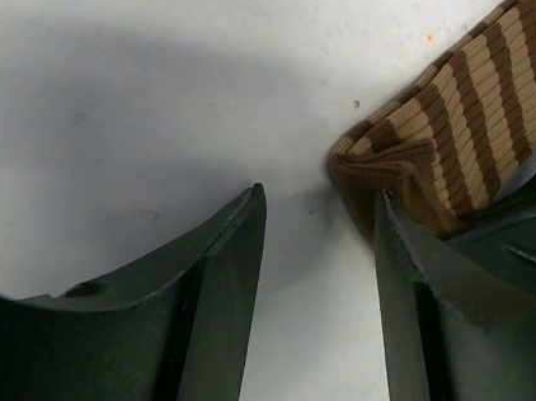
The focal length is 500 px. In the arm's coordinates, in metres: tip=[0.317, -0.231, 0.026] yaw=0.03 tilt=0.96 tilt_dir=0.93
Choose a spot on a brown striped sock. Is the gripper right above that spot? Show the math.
Brown striped sock: at (504, 88)
Going straight down, the gripper lands at: (287, 189)
Gap right in the picture ≈ 0.107 m
Gap up in the picture ≈ 0.029 m
Picture right, in the arm's axes = (cos(yaw), sin(yaw)) = (cos(0.03), sin(0.03)) = (1.000, 0.030)
Picture up, in the arm's axes = (-sin(yaw), cos(yaw)) = (-0.030, 1.000)
Move = gap right * picture right + gap up * picture up = 0.107 * (1.000, 0.030) + 0.029 * (-0.030, 1.000) = (0.106, 0.032) m
New position = tip + move = (0.317, -0.231) + (0.106, 0.032) = (0.423, -0.199) m
Distance to move = sqrt(0.106^2 + 0.032^2) = 0.111 m
Lined up (within 0.02 m)? 0.111 >= 0.02, so no
